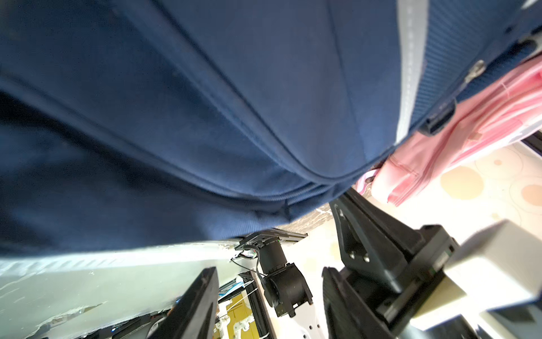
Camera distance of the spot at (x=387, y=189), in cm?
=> About 36.4cm.
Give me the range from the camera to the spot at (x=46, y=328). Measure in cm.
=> About 33.9cm.
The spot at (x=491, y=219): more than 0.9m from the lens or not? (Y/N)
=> N.
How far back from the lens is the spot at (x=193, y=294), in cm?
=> About 7.4cm.
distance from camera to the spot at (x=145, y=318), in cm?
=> About 63.8cm.
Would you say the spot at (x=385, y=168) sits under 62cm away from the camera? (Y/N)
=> Y.
